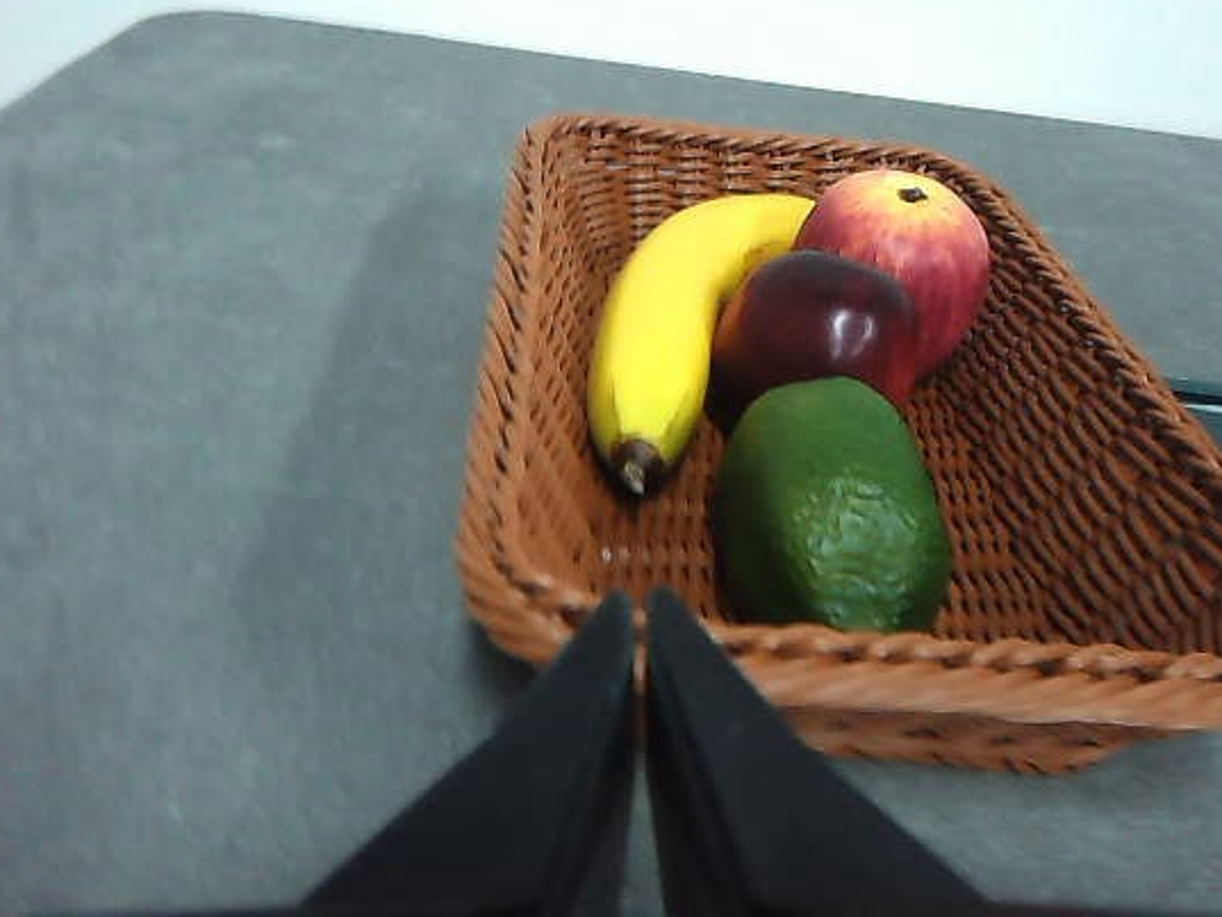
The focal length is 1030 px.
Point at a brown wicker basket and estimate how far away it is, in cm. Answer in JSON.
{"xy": [558, 533], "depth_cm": 26.1}
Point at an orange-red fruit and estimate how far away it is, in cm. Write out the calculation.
Position in the image: (897, 237)
Edges: (841, 179), (970, 323)
Apparent span = √((970 - 841)² + (323 - 179)²) = 193 px
True span ≈ 6.7 cm
Depth = focal length · true span / apparent span = 1030 · 6.7 / 193 = 35.8 cm
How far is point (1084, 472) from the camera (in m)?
0.30
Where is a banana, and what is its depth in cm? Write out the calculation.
Position in the image: (670, 317)
Edges: (611, 289), (712, 342)
Apparent span = √((712 - 611)² + (342 - 289)²) = 114 px
True span ≈ 3.8 cm
Depth = focal length · true span / apparent span = 1030 · 3.8 / 114 = 34.3 cm
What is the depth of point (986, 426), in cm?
35.2
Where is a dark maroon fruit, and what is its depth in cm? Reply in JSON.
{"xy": [815, 321], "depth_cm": 30.9}
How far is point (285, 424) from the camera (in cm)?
33.8
